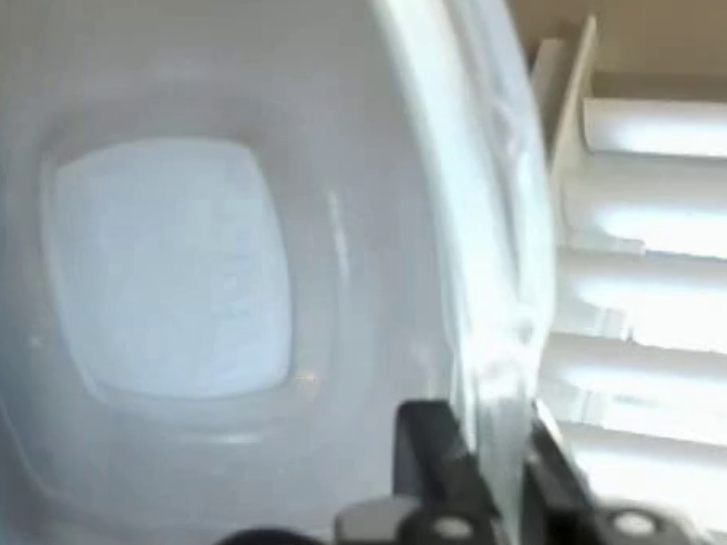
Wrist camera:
How far from the camera would you say the point at x=667, y=441 is (m)? -> approx. 1.22m
what is distance of the point at x=521, y=445 to the camera
I need it in m. -> approx. 0.16m
How far is the point at x=665, y=306 from where the picture was taken (m)? -> approx. 1.21m
What is the depth value of the point at x=564, y=104 (m)? -> approx. 1.17m
Can you estimate how far the point at x=667, y=441 is from the point at x=521, y=445 (m)? -> approx. 1.11m
From where this photo was taken, how far away is the point at x=710, y=430 (m)? -> approx. 1.22m
How far is the point at x=679, y=136 from me, looking through this camera (m)? -> approx. 1.17m
